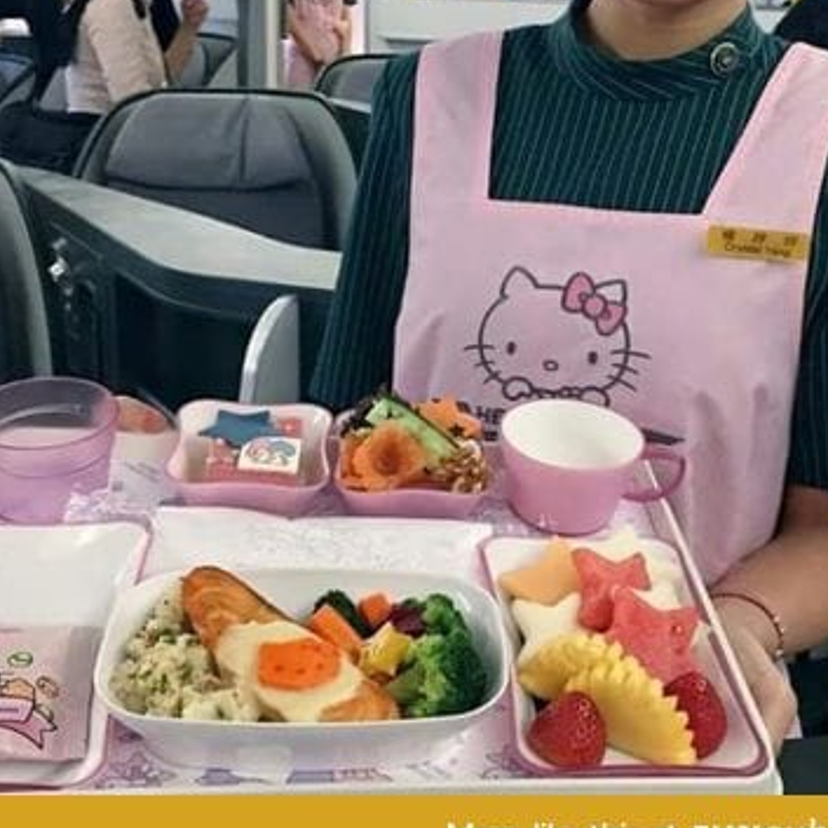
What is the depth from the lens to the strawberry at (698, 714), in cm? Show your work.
Edges: (683, 674), (718, 749)
True size across the line of sight ≈ 4.1 cm
Size in pixels = √((718 − 683)² + (749 − 674)²) = 83 px
Focal length ≈ 1250 px
Distance from the camera = focal length × true size / size in pixels = 1250 × 4.1 / 83 = 61.7 cm
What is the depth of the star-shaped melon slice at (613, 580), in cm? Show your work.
Edges: (590, 547), (590, 631)
True size across the line of sight ≈ 4.8 cm
Size in pixels = 631 − 547 = 84 px
Distance from the camera = focal length × true size / size in pixels = 1250 × 4.8 / 84 = 71.4 cm
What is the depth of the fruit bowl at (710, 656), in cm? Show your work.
Edges: (482, 539), (778, 788)
True size across the line of sight ≈ 19.9 cm
Size in pixels = √((778 − 482)² + (788 − 539)²) = 387 px
Distance from the camera = focal length × true size / size in pixels = 1250 × 19.9 / 387 = 64.3 cm
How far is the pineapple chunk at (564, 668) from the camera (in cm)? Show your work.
Edges: (522, 687), (605, 638)
True size across the line of sight ≈ 5.0 cm
Size in pixels = √((605 − 522)² + (687 − 638)²) = 96 px
Distance from the camera = focal length × true size / size in pixels = 1250 × 5.0 / 96 = 65.1 cm
